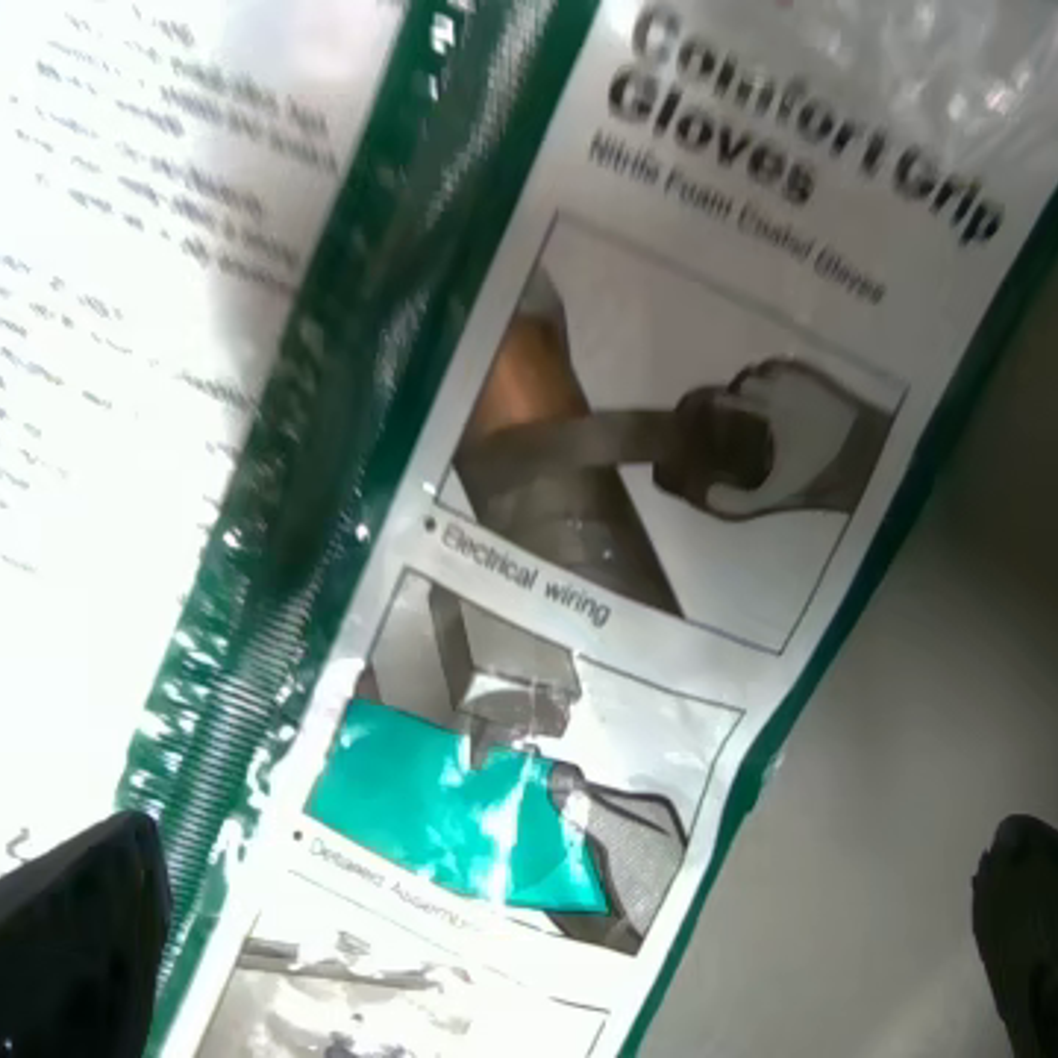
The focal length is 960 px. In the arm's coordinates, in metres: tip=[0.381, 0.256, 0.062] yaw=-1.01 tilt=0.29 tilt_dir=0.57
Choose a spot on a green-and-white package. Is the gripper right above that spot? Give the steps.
Green-and-white package: at (665, 224)
Where the gripper would land: (559, 741)
Offset right in the picture ≈ 0.012 m
Offset up in the picture ≈ 0.067 m
Picture right, in the arm's axes = (cos(yaw), sin(yaw)) = (cos(-1.01), sin(-1.01)) = (0.532, -0.847)
Picture up, in the arm's axes = (-sin(yaw), cos(yaw)) = (0.847, 0.532)
Move = offset right · picture right + offset up · picture up = 0.012 · (0.532, -0.847) + 0.067 · (0.847, 0.532) = (0.063, 0.025) m
Target = tip + move = (0.381, 0.256) + (0.063, 0.025) = (0.444, 0.281) m
Distance to move = √(0.063² + 0.025²) = 0.068 m
Lined up (within 0.02 m)? 0.068 ≥ 0.02, so no
